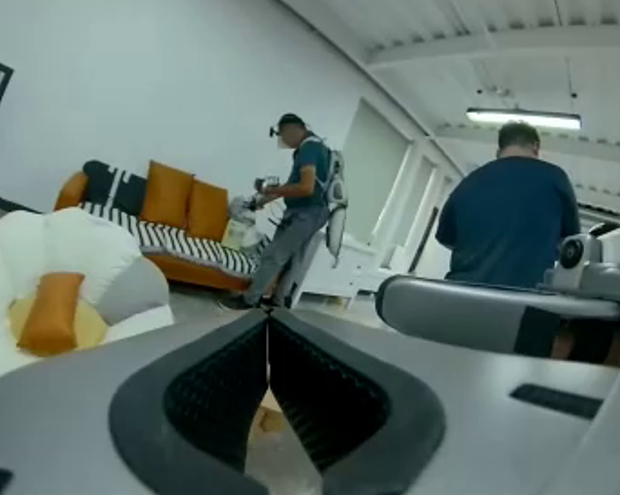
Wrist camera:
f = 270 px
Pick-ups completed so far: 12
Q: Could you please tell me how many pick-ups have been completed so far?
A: 12 pick-ups have been completed so far.
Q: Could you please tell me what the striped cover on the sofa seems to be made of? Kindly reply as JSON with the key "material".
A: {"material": "fabric"}
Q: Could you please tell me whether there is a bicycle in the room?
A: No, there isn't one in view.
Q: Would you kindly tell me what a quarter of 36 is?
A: A quarter of 36 is 9.
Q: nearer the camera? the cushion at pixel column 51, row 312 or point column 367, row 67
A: cushion at pixel column 51, row 312
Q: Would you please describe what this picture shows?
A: Seen from behind a dark gripper, a room with white walls has two people standing in it, along with a sofa and a puffy white seat.
